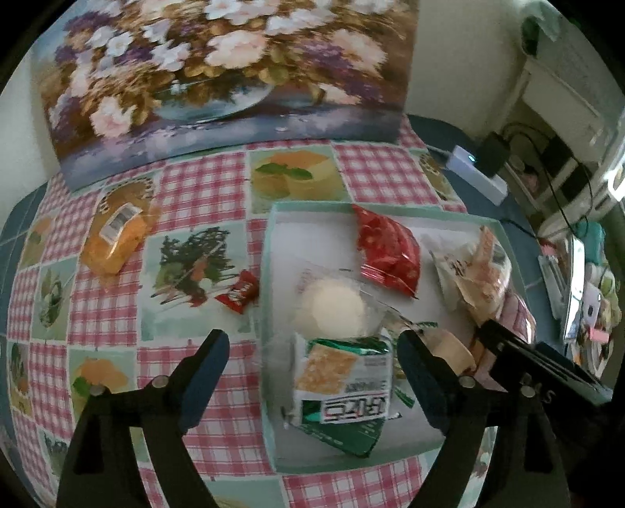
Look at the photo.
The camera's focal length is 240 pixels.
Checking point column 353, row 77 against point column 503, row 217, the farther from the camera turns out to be point column 503, row 217.
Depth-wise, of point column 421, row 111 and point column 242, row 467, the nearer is point column 242, row 467.
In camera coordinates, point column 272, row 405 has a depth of sixteen centimetres.
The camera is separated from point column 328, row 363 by thirteen centimetres.
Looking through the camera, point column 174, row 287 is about twenty-one centimetres away.
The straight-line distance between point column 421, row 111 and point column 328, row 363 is fifty-two centimetres.
